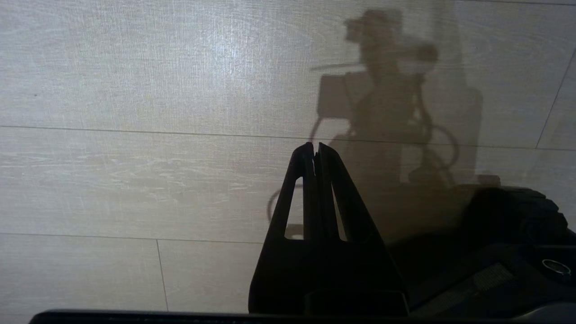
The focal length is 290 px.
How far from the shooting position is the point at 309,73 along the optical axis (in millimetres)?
410

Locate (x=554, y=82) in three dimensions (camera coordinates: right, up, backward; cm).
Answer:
(37.8, 11.6, -41.4)

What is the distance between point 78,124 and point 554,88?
0.701m

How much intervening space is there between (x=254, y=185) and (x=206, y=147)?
9.5 centimetres

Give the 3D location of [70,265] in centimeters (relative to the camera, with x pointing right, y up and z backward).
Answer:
(-41.0, -19.2, -54.1)

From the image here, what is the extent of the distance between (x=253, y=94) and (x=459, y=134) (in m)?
0.318

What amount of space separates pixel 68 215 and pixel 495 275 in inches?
24.53

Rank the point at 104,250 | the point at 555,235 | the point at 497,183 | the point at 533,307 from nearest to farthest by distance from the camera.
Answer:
the point at 533,307 < the point at 555,235 < the point at 497,183 < the point at 104,250

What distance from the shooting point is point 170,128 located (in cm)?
43.9

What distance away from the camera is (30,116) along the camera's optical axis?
0.432 metres

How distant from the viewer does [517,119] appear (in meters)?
0.435

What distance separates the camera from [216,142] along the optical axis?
447mm

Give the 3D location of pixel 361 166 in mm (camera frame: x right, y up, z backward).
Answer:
(115, -4, -465)

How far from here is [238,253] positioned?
0.528m

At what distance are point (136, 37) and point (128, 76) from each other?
5.5 cm

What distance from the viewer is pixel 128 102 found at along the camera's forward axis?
1.391ft

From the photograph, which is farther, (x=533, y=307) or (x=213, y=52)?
(x=213, y=52)

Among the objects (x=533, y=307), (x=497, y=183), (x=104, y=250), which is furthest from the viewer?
(x=104, y=250)

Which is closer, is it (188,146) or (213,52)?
(213,52)

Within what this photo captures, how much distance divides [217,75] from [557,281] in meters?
0.444

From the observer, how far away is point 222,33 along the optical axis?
15.34 inches

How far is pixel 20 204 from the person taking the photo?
1.609 ft
